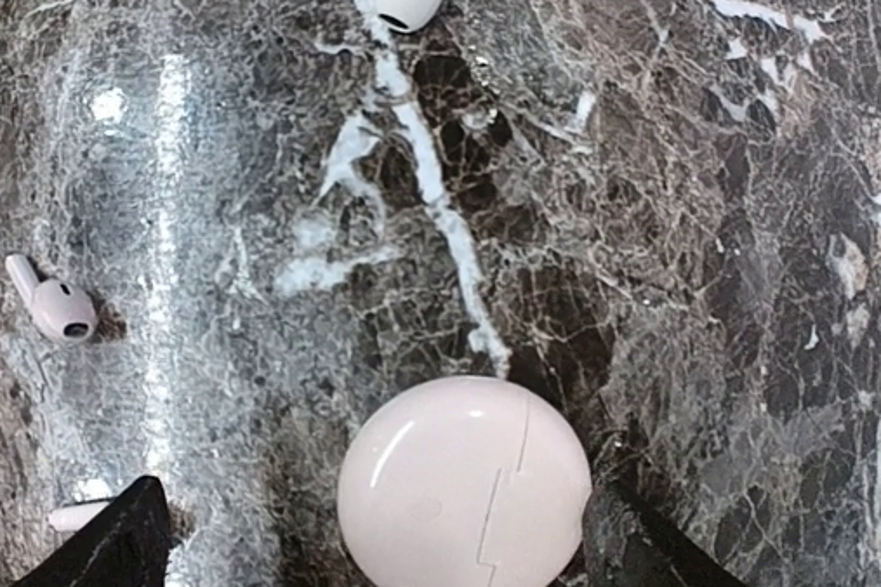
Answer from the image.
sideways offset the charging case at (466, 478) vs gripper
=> 1.6 centimetres right
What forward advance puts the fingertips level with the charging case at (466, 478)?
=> 0.7 centimetres
